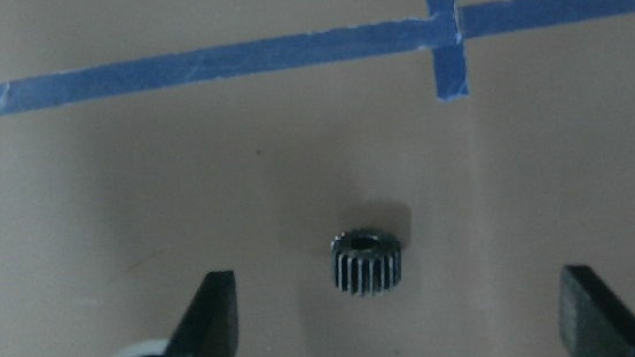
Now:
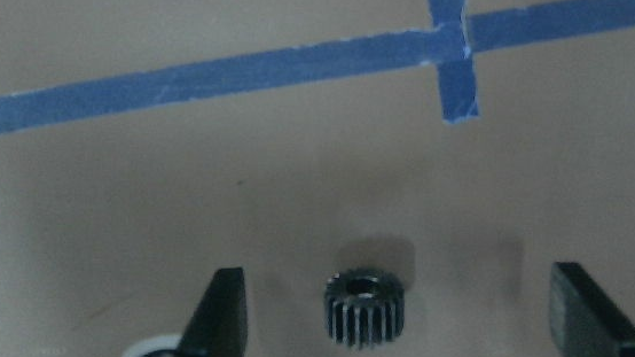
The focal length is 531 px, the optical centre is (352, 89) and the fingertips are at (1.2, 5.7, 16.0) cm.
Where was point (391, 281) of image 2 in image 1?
[389, 239]
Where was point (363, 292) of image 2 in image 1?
[365, 248]
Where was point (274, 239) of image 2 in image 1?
[288, 201]
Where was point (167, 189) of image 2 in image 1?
[196, 157]
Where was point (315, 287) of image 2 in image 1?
[324, 244]
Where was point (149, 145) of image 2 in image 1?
[180, 117]
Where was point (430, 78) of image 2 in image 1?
[426, 61]
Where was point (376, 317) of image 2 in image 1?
[376, 268]
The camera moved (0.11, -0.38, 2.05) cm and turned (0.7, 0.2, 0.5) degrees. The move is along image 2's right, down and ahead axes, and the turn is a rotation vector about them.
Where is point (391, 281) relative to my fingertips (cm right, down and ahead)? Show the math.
In image 1: (389, 239)
Lens distortion: small
Corrected for the turn = (389, 239) rotated by (-0.7, -0.2, -0.5) degrees = (389, 246)
Shift in y = 246 - 281 = -35 px
Pixels from centre = 246 - 89 = 157 px
Depth = (focal length × move down - pixels from centre × move ahead) / shift = (531 × (-0.38) - 157 × 2.05) / (-35) = (-201.78 - 321.85) / (-35) = -523.63 / (-35) = 15.0 cm
Right of the camera = (x - centre x) × depth / focal length = (391 - 352) × 15.0 / 531 = 1.1 cm
Down from the camera = (y - centre y) × depth / focal length = (281 - 89) × 15.0 / 531 = 5.4 cm
From the fingertips = (right, down, depth) - fingertips = (1.1, 5.4, 15.0) - (1.2, 5.7, 16.0) = (-0.1, -0.3, -1.0) cm
Would the fingertips close on that exact spot? yes
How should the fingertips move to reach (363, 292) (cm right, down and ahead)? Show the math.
In image 1: (365, 248)
Lens distortion: small
Corrected for the turn = (365, 248) rotated by (-0.7, -0.2, -0.5) degrees = (365, 255)
Shift in y = 255 - 292 = -37 px
Pixels from centre = 255 - 89 = 166 px
Depth = (focal length × move down - pixels from centre × move ahead) / shift = (531 × (-0.38) - 166 × 2.05) / (-37) = (-201.78 - 340.3) / (-37) = -542.08 / (-37) = 14.7 cm
Right of the camera = (x - centre x) × depth / focal length = (363 - 352) × 14.7 / 531 = 0.3 cm
Down from the camera = (y - centre y) × depth / focal length = (292 - 89) × 14.7 / 531 = 5.6 cm
From the fingertips = (right, down, depth) - fingertips = (0.3, 5.6, 14.7) - (1.2, 5.7, 16.0) = (-0.9, -0.1, -1.3) cm
Would the fingertips close on that exact spot? yes
